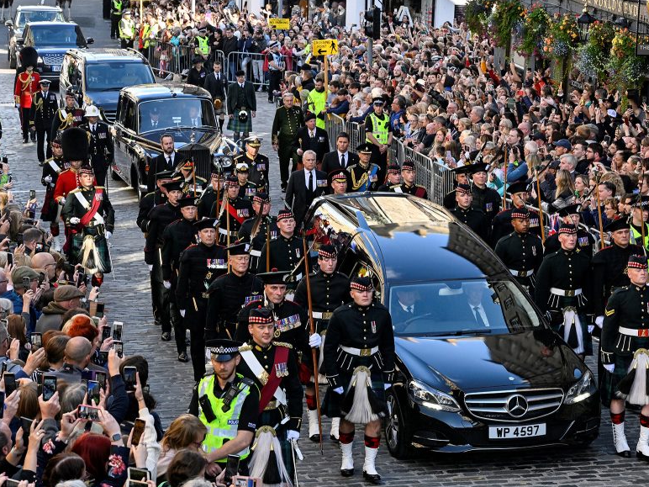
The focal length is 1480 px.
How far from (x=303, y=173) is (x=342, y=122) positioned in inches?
301

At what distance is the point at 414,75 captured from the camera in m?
29.8

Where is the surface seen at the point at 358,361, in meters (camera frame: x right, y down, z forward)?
(0.27, 0.94, 11.86)

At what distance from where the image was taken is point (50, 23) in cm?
4330

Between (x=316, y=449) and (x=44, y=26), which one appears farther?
(x=44, y=26)

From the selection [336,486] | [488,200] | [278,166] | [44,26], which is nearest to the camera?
[336,486]

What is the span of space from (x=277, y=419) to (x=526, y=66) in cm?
2342

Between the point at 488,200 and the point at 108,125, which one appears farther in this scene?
the point at 108,125

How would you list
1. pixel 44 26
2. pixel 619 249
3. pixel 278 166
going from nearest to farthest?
1. pixel 619 249
2. pixel 278 166
3. pixel 44 26

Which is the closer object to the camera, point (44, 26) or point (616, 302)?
point (616, 302)

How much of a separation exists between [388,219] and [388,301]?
171cm

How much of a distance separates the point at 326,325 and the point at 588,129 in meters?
7.73

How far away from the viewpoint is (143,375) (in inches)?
381

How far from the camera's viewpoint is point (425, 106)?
2474 centimetres

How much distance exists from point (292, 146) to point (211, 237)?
9.62 meters

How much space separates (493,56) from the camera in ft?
116

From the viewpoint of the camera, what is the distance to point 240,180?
59.0 feet

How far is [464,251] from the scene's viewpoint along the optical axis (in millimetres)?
13839

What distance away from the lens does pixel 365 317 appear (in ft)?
39.0

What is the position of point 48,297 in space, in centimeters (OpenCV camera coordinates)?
(-231, 45, 1238)

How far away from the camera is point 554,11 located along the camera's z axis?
31.1 m

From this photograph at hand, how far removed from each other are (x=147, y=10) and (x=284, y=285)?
39.5 meters

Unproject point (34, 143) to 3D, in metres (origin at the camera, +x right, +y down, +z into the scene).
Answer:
(-6.05, -2.09, 30.85)
